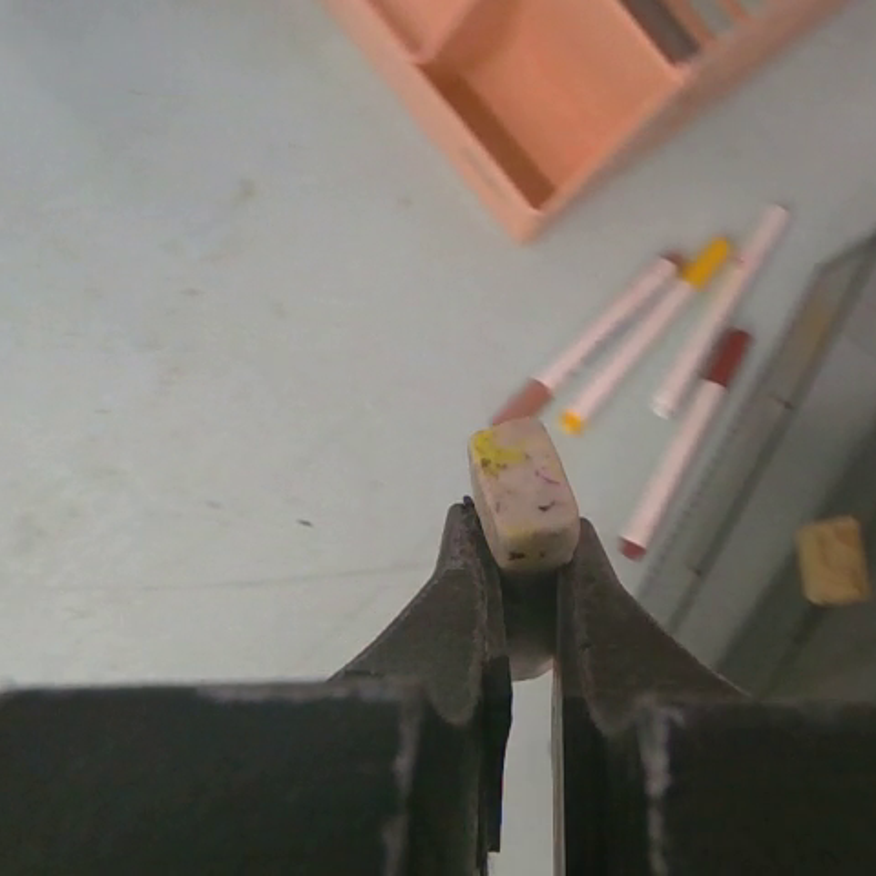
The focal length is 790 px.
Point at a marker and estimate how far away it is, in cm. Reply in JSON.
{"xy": [727, 356], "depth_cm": 38.0}
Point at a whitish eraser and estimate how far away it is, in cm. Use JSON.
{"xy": [522, 497], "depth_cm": 11.1}
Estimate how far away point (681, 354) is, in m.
0.38
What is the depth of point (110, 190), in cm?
34.0
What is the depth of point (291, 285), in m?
0.35
